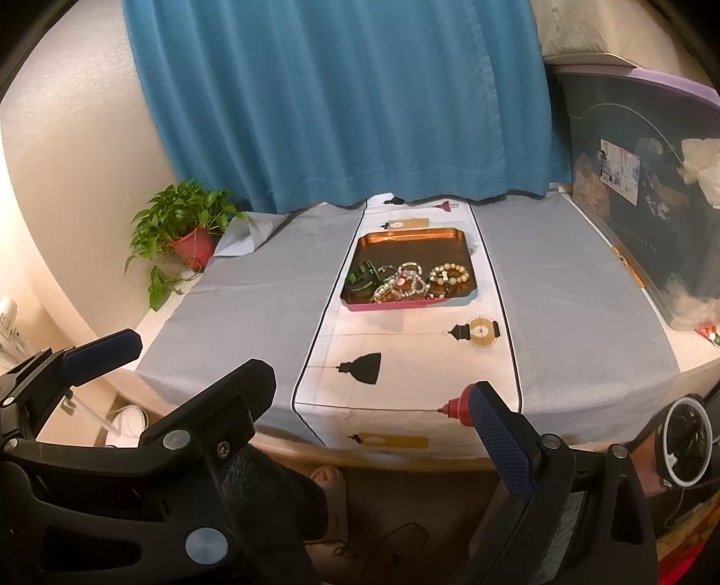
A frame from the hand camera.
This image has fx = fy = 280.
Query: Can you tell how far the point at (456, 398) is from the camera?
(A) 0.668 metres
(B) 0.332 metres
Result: (B) 0.332 metres
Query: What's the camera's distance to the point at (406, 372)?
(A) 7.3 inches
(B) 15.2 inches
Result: (B) 15.2 inches
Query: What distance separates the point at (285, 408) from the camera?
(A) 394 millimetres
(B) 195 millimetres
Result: (A) 394 millimetres
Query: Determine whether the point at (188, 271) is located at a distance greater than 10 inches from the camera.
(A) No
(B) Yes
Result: (B) Yes
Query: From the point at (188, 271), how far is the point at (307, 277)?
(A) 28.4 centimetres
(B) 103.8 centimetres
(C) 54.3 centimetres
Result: (C) 54.3 centimetres
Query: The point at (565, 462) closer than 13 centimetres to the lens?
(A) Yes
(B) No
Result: (A) Yes
